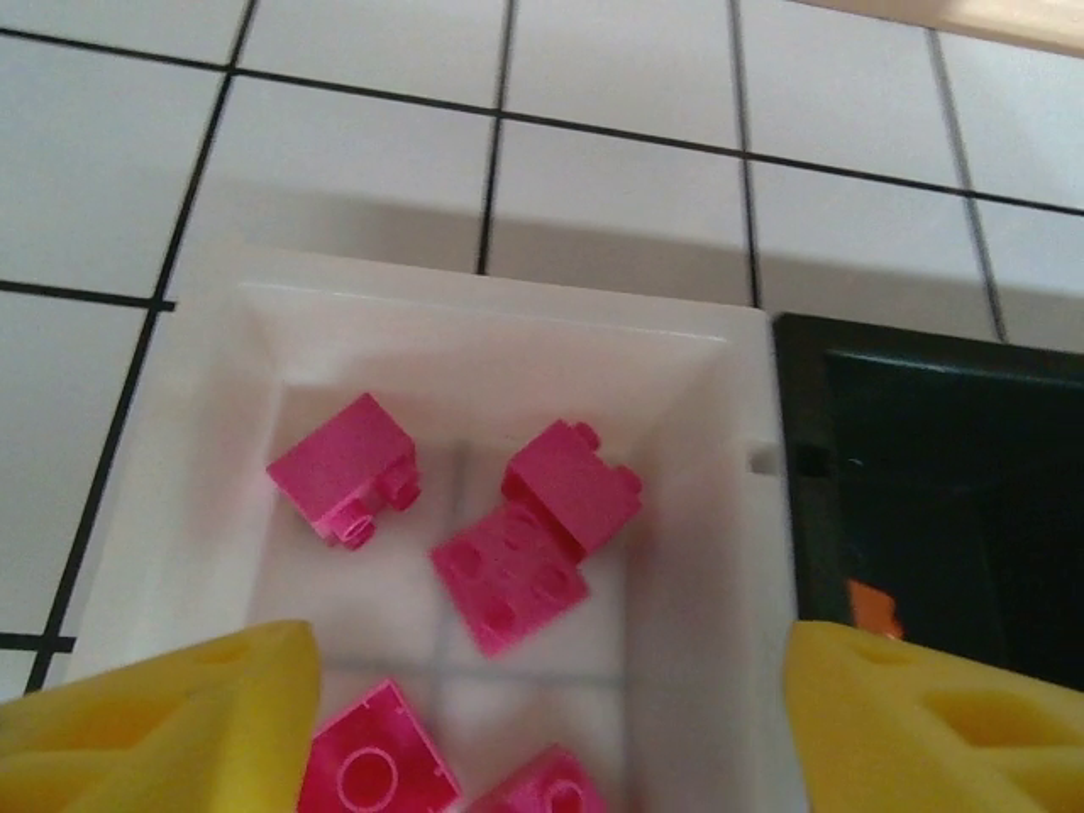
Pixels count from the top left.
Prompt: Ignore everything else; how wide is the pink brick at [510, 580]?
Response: 1 inch

